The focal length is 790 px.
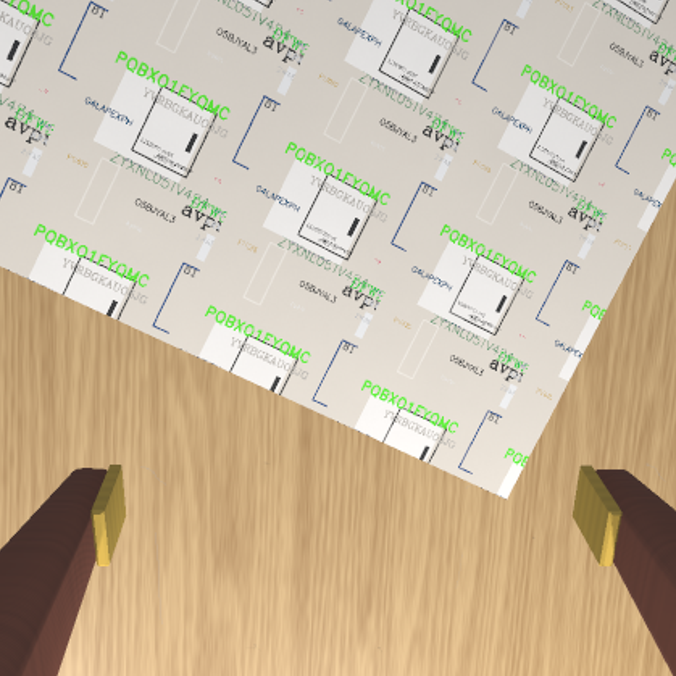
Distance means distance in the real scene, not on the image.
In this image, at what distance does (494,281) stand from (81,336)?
13.0cm

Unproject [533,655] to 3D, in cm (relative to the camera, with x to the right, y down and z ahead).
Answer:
(6.8, 11.1, 28.0)

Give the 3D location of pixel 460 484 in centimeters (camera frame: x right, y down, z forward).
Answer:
(4.1, 4.9, 26.4)

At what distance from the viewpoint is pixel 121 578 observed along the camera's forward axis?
24.6 cm

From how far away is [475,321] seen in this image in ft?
0.838

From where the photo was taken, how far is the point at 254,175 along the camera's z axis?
0.767 feet

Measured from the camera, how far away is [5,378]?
22.9cm

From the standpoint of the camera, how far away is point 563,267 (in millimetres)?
259

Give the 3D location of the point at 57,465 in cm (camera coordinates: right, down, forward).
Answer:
(-8.6, 3.9, 23.6)

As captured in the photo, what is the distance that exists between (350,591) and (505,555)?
0.054 metres

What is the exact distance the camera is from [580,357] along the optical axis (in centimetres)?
26.5

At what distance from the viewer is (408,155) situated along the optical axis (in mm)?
242

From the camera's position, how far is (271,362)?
244 mm

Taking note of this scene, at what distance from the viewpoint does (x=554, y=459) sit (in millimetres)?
269

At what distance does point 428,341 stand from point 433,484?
0.158 feet
